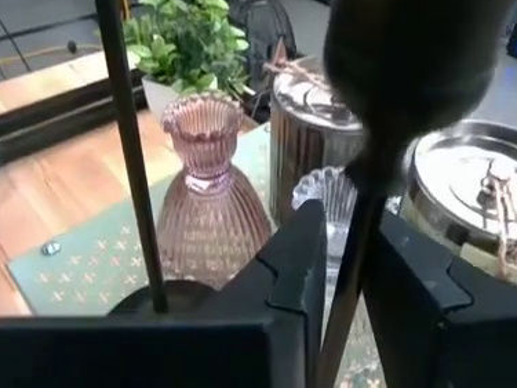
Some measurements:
Input: One statement says the metal tin at (476,151) is right of the image centre; another says it is left. Which should be accepted, the second or the first?
(a) the first
(b) the second
Output: a
Input: If you kept only the pixel columns with index above width / 2, would the part of the metal tin at (476,151) still be visible?
(a) no
(b) yes
Output: b
